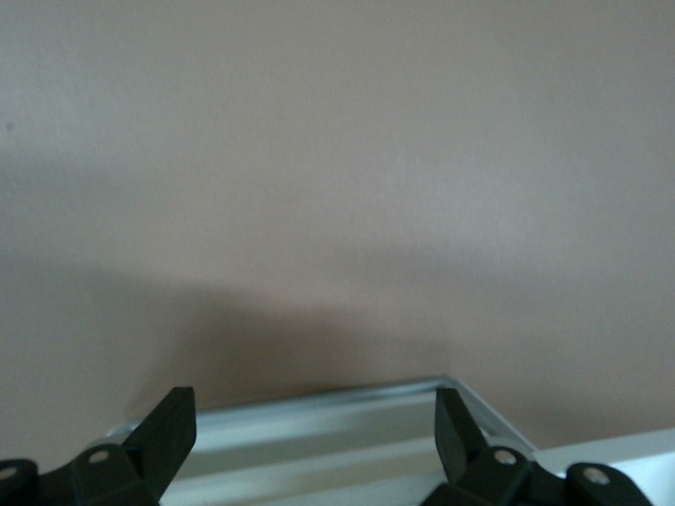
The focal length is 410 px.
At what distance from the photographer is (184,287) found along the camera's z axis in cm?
31.0

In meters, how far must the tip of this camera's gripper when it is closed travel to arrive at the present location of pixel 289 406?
0.181

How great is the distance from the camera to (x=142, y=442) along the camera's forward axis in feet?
0.377

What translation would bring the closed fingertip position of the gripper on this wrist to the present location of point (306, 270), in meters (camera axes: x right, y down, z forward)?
(-0.017, -0.052, 0.164)

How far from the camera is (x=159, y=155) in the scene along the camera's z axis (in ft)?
0.960

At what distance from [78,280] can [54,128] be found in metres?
0.107

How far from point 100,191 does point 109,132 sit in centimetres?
4.2

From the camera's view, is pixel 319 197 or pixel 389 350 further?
pixel 389 350

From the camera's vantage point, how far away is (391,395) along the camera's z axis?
34.7 cm

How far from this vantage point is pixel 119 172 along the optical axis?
0.947 feet

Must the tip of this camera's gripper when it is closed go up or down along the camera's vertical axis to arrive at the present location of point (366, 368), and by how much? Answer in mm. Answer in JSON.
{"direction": "down", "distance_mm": 33}

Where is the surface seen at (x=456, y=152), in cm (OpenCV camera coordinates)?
(9.6, -8.8, 33.9)

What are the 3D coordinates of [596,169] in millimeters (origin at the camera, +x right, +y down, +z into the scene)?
(233, -81, 370)

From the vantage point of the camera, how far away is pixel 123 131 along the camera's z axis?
285mm

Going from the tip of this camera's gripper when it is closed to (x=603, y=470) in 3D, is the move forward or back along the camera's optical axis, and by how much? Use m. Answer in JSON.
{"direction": "back", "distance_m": 0.069}

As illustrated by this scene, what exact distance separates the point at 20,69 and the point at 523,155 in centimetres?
38.1

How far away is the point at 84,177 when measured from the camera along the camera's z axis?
0.934 ft

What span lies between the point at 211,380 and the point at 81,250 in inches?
5.38

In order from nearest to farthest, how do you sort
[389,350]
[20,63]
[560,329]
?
1. [20,63]
2. [389,350]
3. [560,329]

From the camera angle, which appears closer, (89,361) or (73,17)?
(73,17)

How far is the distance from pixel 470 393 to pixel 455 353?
41 millimetres

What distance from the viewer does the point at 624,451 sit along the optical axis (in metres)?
0.187

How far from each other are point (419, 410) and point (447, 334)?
0.070 m

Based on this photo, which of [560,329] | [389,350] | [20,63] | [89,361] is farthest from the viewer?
[560,329]

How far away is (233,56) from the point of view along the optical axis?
0.960 feet

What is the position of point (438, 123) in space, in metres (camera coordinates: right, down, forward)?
(0.079, -0.109, 0.332)

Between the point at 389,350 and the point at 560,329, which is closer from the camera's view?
the point at 389,350
